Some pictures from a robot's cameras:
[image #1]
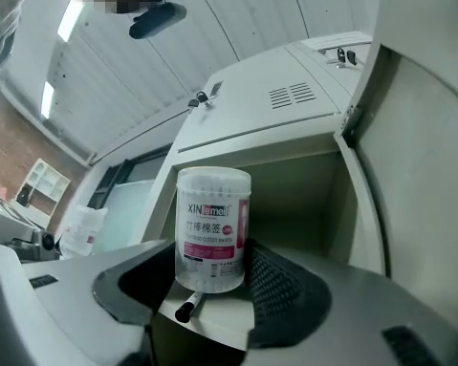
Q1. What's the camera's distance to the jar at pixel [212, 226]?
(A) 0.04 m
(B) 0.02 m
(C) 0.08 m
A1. C

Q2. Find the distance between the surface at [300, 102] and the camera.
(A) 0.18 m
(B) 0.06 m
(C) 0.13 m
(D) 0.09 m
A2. A

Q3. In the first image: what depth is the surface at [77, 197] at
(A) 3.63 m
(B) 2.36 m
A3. B

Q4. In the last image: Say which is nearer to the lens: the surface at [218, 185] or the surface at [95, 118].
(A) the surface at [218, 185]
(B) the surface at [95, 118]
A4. A

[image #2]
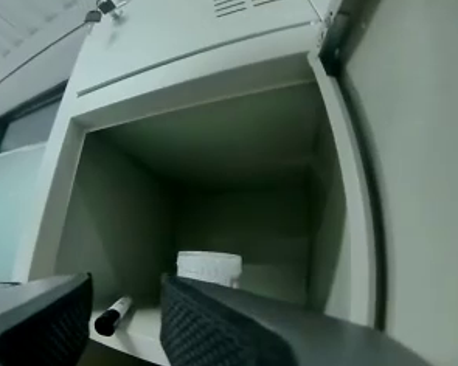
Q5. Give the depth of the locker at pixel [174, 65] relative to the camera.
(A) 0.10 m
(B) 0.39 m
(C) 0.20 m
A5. C

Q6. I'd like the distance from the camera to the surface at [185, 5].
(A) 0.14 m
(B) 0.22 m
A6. B

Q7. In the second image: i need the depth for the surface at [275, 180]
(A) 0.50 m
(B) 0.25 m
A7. A

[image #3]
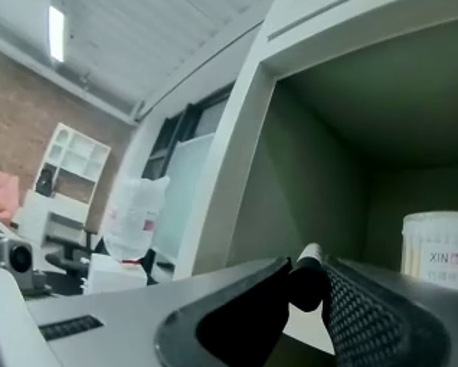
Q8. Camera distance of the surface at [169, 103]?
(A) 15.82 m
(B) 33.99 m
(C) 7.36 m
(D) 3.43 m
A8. D

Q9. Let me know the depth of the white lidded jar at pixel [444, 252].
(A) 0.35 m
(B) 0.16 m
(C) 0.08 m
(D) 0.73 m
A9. C

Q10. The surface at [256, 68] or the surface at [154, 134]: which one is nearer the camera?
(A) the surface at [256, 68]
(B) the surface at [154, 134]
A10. A

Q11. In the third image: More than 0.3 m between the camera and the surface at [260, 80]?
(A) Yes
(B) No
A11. B

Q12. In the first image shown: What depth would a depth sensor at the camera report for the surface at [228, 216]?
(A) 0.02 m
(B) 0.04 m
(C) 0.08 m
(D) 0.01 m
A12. C

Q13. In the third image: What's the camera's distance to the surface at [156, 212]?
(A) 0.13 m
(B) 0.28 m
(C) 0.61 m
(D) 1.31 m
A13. D

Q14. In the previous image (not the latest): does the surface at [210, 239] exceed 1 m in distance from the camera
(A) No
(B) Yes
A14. A

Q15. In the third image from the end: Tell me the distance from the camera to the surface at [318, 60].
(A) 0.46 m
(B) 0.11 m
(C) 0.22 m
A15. C

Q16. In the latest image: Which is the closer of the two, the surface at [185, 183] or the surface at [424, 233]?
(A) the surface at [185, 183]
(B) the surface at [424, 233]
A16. B

